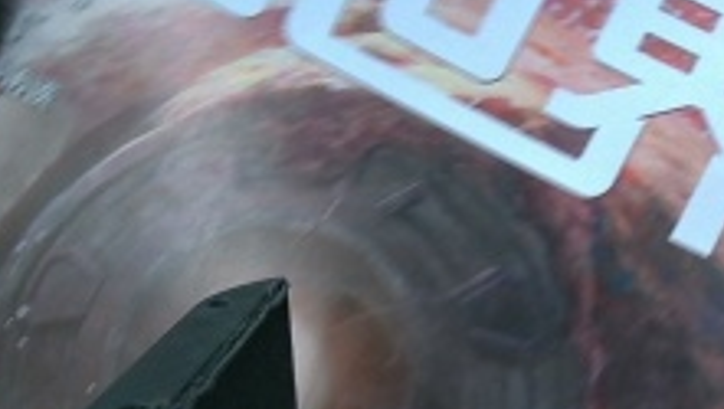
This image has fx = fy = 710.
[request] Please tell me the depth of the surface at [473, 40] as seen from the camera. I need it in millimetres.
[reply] 134 millimetres
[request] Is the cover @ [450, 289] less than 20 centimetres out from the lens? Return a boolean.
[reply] true
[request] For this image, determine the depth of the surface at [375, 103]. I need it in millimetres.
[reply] 135 millimetres
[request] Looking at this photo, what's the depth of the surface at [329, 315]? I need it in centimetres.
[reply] 13 centimetres
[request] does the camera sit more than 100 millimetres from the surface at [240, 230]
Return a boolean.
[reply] true
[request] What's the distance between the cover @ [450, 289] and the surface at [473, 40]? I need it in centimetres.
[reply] 5 centimetres
